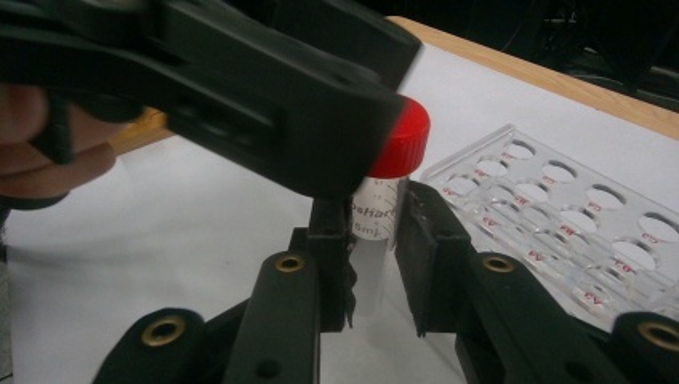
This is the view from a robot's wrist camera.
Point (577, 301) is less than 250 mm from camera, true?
yep
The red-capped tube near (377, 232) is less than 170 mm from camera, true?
yep
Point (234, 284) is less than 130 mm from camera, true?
nope
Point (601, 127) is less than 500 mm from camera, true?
yep
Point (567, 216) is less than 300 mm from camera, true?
yep
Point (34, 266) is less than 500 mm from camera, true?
yep
